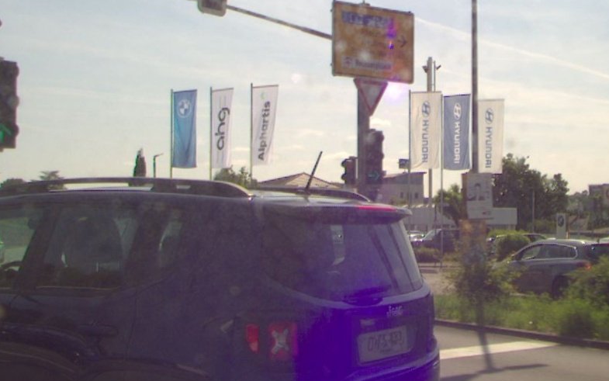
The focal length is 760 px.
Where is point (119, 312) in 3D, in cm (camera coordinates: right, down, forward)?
(-81, 52, 347)

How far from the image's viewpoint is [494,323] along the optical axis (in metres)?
11.5

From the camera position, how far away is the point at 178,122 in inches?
1484

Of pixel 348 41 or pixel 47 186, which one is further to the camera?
pixel 348 41

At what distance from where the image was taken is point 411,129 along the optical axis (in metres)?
36.9

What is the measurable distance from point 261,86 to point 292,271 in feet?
110

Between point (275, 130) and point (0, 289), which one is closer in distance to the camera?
point (0, 289)

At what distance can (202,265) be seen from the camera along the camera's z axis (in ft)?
11.2

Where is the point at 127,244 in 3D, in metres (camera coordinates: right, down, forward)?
(-0.89, 0.26, 3.95)

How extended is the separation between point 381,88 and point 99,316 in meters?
13.3

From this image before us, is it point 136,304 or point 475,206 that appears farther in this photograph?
point 475,206

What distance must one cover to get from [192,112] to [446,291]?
3463cm

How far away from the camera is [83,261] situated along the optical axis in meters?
3.74

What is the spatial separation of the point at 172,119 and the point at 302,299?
3552 centimetres

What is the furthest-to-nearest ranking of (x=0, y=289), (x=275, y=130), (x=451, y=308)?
(x=275, y=130) → (x=0, y=289) → (x=451, y=308)

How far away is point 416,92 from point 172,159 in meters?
12.2

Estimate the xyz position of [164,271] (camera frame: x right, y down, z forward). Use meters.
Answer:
(-0.75, 0.43, 4.21)

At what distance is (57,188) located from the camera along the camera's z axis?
4.16 m

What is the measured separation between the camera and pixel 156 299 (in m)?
3.43

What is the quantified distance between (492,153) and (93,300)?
117ft

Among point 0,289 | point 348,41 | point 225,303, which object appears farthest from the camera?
point 348,41

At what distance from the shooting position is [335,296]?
2.97 meters

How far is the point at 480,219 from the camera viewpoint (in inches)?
570
